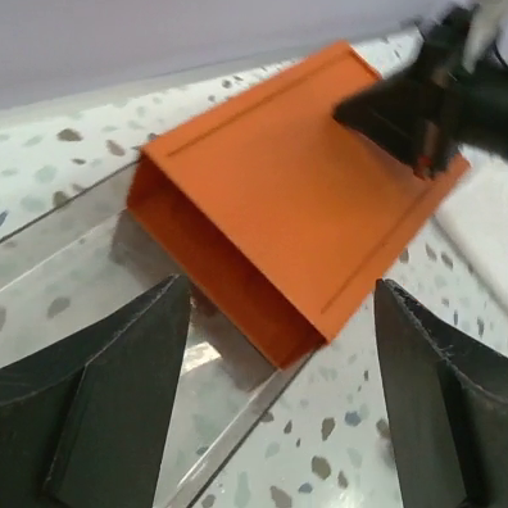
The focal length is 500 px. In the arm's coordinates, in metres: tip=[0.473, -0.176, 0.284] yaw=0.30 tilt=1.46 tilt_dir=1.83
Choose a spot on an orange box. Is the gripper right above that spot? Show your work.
Orange box: pixel (281, 211)
Going straight down, the gripper lands at: (151, 444)
Offset right in the image ≈ 0.042 m
Offset up in the image ≈ 0.117 m
Image right, in the arm's axes = (cos(yaw), sin(yaw)) = (cos(0.30), sin(0.30)) = (0.955, 0.296)
Image up, in the arm's axes = (-sin(yaw), cos(yaw)) = (-0.296, 0.955)
Move = offset right · image right + offset up · image up = 0.042 · (0.955, 0.296) + 0.117 · (-0.296, 0.955) = (0.005, 0.124) m
Goal = tip + move = (0.473, -0.176) + (0.005, 0.124) = (0.478, -0.052) m
Length of the move = √(0.005² + 0.124²) = 0.124 m
Lined up (within 0.02 m)? 0.124 ≥ 0.02, so no
